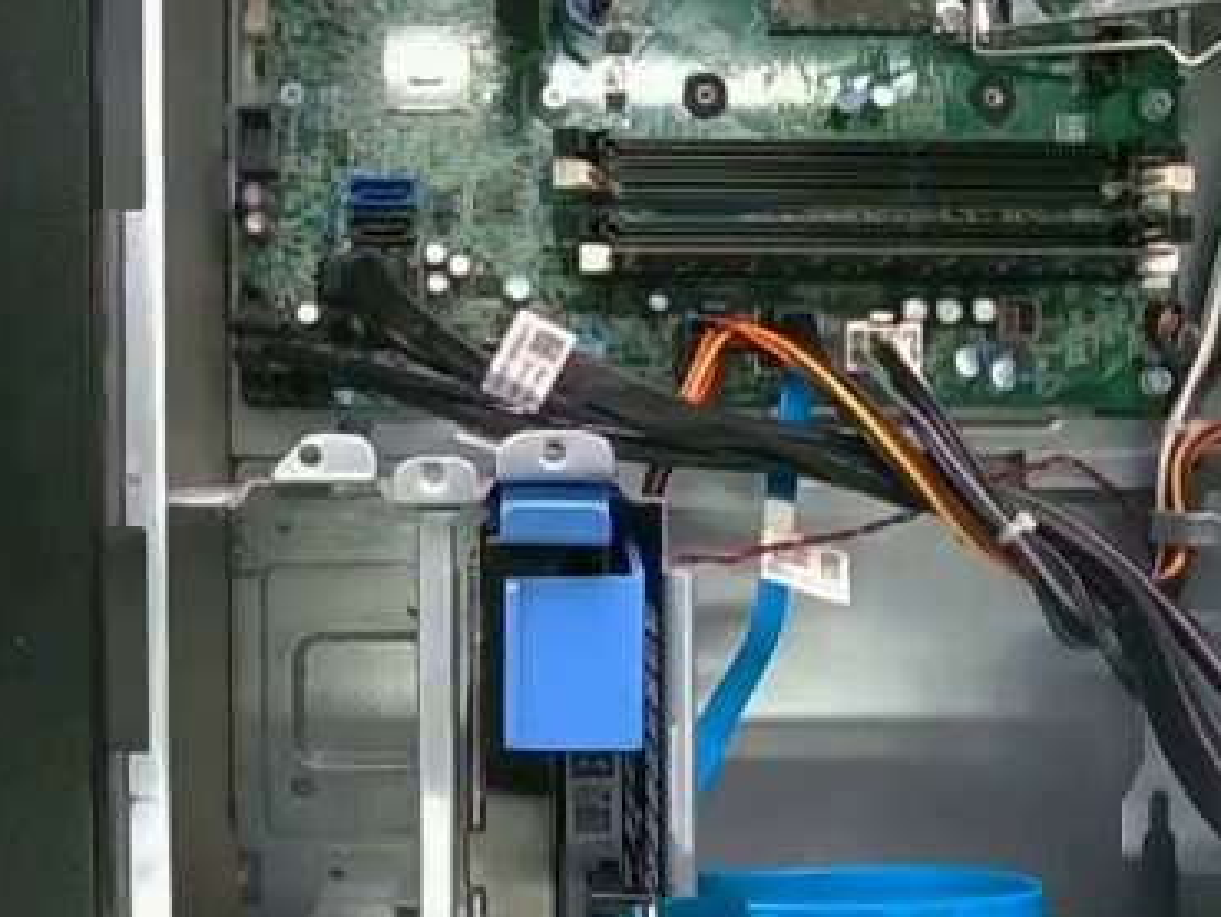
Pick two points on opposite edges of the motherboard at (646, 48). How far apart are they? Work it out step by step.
Real span ≈ 23.0 cm
Edges: (239, 48), (1159, 48)
Span in the image = 1159 - 239 = 920 px
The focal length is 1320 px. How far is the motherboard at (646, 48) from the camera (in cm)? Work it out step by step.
Distance = focal length × real span / span in the image = 1320 × 23.0 / 920 = 33.0 cm
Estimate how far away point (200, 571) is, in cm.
30.9
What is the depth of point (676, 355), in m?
0.332
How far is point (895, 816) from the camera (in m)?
0.357
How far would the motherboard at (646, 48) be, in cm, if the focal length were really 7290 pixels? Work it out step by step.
Distance = focal length × real span / span in the image = 7290 × 23.0 / 920 = 182.2 cm
